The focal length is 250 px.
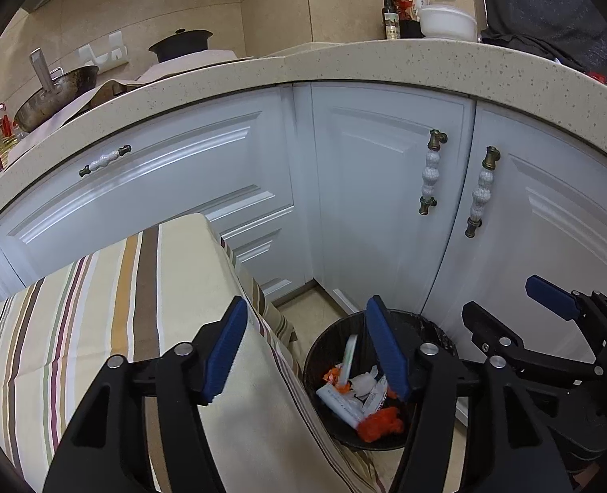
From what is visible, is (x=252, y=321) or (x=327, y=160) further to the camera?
(x=327, y=160)

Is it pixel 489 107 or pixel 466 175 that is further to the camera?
pixel 466 175

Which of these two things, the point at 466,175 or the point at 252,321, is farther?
the point at 466,175

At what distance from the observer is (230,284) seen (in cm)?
24.0

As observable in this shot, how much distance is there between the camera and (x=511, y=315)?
0.25 m

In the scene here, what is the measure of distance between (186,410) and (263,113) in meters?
0.54

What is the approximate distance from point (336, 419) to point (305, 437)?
0.923 feet

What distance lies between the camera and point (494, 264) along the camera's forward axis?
0.26m

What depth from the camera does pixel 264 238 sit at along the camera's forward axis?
2.179 ft

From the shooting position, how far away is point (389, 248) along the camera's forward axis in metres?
0.45

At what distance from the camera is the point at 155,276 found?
24.9cm

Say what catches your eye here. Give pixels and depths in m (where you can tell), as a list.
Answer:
- white bowl [446,21]
- bottle [391,17]
- speckled worktop [347,65]: 0.297 m
- wok [54,97]
- striped tablecloth [119,301]: 0.219 m
- dark lidded pot [181,45]: 0.451 m

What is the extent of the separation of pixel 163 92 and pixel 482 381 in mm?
524

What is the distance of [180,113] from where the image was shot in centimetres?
37.9

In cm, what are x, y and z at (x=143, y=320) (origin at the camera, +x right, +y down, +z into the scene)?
(-15.9, 7.4, 20.0)

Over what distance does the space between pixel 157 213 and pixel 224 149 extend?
199mm

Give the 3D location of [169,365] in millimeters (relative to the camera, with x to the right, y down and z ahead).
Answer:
(-46, 41, 68)

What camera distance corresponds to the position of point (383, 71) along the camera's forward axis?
253 mm
